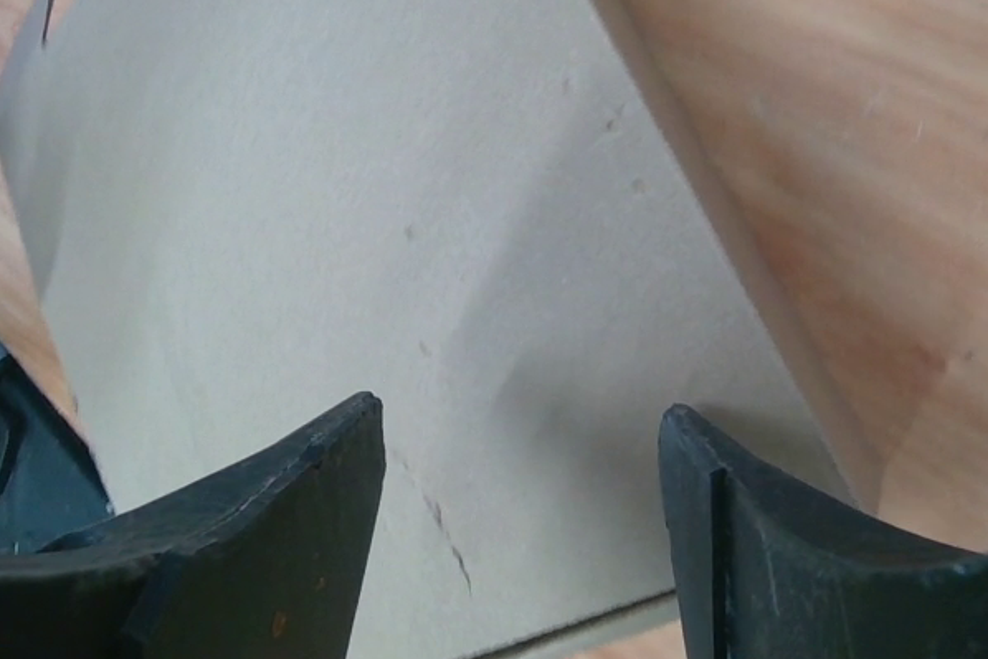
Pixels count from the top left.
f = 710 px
fingertips to the cardboard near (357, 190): 7.8 cm
